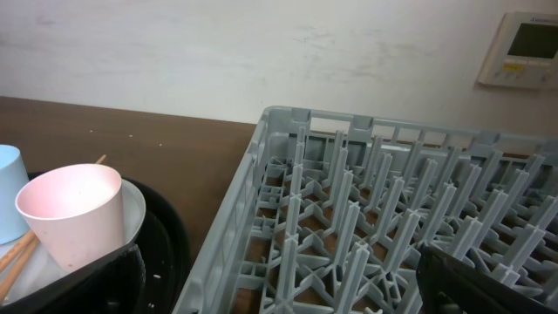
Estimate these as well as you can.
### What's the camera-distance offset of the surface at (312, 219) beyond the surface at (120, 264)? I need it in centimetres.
By about 27.7 centimetres.

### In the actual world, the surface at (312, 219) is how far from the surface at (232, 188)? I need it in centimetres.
Estimated: 15.1 centimetres.

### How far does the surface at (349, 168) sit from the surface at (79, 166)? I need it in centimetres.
About 36.8 centimetres apart.

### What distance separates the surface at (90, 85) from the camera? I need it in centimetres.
Around 62.7 centimetres.

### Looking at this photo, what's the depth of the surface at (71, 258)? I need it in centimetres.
I'd estimate 24.9 centimetres.

